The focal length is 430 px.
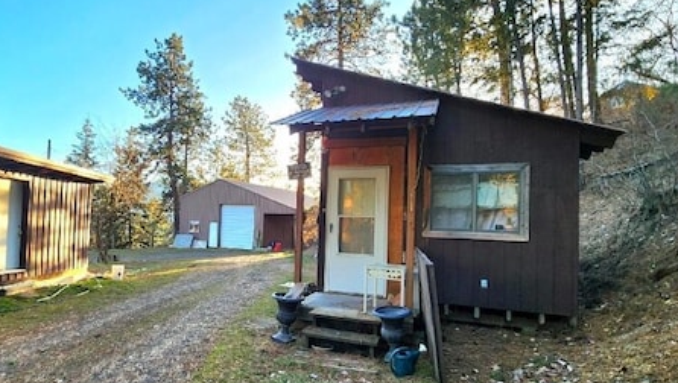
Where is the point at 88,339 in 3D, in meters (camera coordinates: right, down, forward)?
(-3.15, 1.86, 4.91)

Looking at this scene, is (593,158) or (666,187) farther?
(593,158)

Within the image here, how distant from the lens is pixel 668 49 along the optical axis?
928 cm

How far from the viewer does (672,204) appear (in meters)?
7.76

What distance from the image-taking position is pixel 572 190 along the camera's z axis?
5966 mm

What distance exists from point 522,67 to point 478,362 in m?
11.3

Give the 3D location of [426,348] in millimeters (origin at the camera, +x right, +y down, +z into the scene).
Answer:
(976, 1821, 4998)

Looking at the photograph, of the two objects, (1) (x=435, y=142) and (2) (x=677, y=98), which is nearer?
(1) (x=435, y=142)

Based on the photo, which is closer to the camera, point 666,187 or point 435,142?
point 435,142

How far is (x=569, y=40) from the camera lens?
12380 mm

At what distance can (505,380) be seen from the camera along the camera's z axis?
14.3 ft

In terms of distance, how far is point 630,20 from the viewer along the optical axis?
1125cm

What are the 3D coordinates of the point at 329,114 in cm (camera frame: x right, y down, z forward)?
(-18, -109, 623)

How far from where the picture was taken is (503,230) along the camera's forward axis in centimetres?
618

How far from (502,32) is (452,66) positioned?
1.92 meters

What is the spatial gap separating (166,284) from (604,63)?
12.1 metres

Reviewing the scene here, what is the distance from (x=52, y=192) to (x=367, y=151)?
6.76 meters

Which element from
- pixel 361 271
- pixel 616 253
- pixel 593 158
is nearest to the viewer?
pixel 361 271

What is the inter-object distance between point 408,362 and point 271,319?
2.40 metres

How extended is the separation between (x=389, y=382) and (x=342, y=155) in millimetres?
3518

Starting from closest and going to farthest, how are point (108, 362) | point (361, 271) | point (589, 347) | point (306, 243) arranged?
point (108, 362) → point (589, 347) → point (361, 271) → point (306, 243)

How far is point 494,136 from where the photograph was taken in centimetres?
629

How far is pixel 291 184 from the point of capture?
1455 inches
